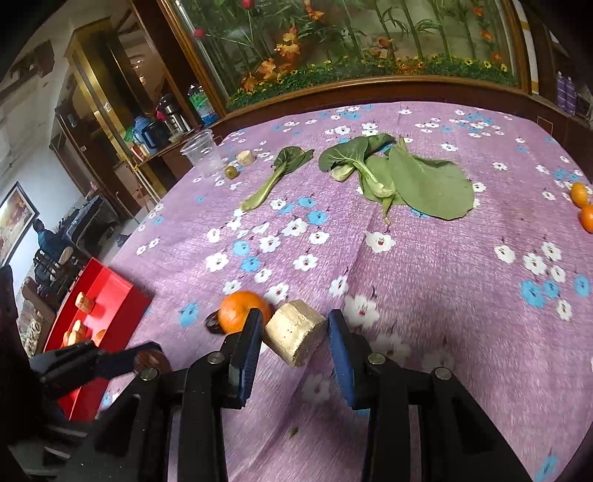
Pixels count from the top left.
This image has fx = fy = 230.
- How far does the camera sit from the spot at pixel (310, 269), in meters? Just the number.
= 0.189
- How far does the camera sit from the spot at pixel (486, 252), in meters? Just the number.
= 0.136
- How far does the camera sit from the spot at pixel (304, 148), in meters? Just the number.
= 0.357
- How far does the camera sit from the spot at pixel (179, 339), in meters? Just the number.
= 0.187
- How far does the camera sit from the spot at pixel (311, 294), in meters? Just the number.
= 0.173
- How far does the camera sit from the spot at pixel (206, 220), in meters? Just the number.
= 0.310
